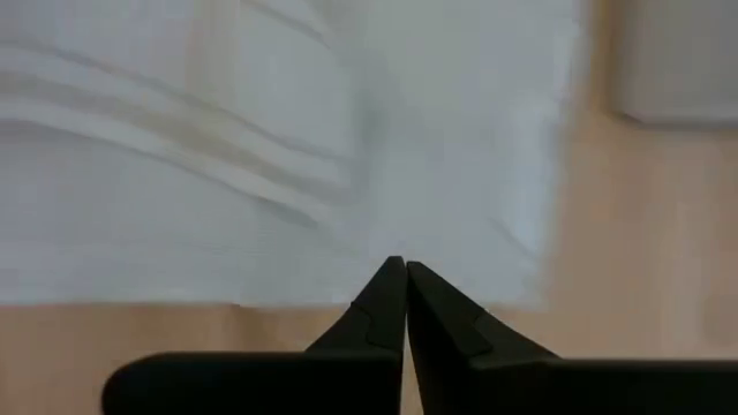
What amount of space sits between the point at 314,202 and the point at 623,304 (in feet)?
0.598

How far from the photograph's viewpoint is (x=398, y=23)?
0.533ft

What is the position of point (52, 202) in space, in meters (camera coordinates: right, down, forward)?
(-0.119, -0.003, 0.138)

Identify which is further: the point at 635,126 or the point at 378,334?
the point at 635,126

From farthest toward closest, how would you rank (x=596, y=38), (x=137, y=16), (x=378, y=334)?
1. (x=596, y=38)
2. (x=137, y=16)
3. (x=378, y=334)

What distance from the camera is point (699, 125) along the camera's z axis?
0.205 meters

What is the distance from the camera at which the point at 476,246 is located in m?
0.183

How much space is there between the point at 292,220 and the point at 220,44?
0.249ft

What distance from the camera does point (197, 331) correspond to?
15.6 cm

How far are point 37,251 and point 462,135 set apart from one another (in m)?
0.180

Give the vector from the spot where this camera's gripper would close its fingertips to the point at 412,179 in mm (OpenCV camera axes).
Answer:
(9, -32, 62)

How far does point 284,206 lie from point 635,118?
185mm

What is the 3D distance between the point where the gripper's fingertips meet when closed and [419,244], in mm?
68

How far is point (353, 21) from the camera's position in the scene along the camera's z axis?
0.158 meters

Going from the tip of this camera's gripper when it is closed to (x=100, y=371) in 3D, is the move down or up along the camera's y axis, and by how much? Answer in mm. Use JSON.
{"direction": "down", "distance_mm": 47}

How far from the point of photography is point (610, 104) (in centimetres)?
19.3

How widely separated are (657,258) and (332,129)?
7.78 inches

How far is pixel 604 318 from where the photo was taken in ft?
0.677

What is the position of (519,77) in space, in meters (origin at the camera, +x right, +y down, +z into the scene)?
(0.072, -0.063, 0.179)

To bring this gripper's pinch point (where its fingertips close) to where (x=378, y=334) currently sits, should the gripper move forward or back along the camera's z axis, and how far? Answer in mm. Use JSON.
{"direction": "back", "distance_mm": 46}

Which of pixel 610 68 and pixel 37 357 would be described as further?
pixel 610 68

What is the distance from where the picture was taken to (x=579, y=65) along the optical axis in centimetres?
18.6

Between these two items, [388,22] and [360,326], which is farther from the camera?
[388,22]

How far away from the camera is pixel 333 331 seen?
6.4cm

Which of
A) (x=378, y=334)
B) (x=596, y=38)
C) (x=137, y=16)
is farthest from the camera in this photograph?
(x=596, y=38)

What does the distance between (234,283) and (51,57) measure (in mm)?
106

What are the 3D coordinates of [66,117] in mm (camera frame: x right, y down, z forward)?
(-112, -34, 136)
